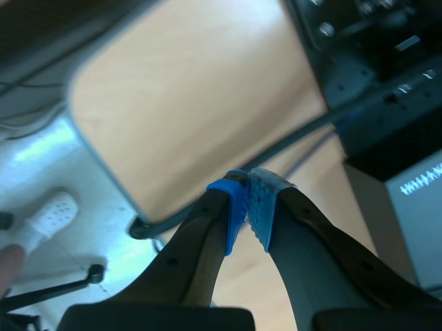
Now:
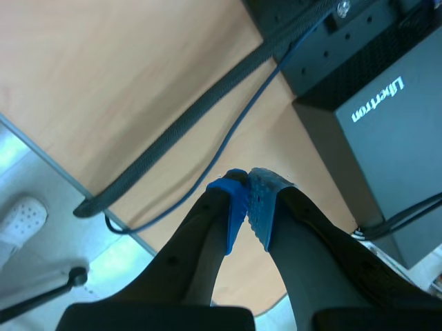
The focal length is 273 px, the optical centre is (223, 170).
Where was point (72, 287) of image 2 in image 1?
[89, 284]
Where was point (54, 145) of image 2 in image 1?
[125, 174]
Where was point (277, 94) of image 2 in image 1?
[330, 151]
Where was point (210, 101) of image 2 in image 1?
[270, 155]
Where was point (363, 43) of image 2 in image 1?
[418, 114]
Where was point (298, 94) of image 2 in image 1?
[349, 155]
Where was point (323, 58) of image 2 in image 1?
[378, 124]
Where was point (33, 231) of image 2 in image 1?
[63, 224]
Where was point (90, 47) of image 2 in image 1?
[173, 95]
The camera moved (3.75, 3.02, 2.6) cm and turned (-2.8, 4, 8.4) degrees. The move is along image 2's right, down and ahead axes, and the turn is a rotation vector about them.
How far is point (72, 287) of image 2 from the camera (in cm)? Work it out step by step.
In image 1: (89, 284)
Lens distortion: small
With the camera's turn undone = (89, 284) rotated by (2.8, -4, -8.4) degrees = (85, 292)
Shift in x = 85 − 72 = 13 px
Pixels from centre = 85 − 223 = -138 px
Depth = (focal length × move right − pixels from centre × move ahead) ÷ shift = (273 × 3.75 − (-138) × 2.6) ÷ 13 = (1023.75 − (-358.8)) ÷ 13 = 1382.55 ÷ 13 = 106.3 cm
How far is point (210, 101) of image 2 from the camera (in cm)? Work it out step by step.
In image 1: (270, 155)
Lens distortion: small
With the camera's turn undone = (270, 155) rotated by (2.8, -4, -8.4) degrees = (247, 137)
Shift in x = 247 − 210 = 37 px
Pixels from centre = 247 − 223 = 24 px
Depth = (focal length × move right − pixels from centre × move ahead) ÷ shift = (273 × 3.75 − 24 × 2.6) ÷ 37 = (1023.75 − 62.4) ÷ 37 = 961.35 ÷ 37 = 26.0 cm
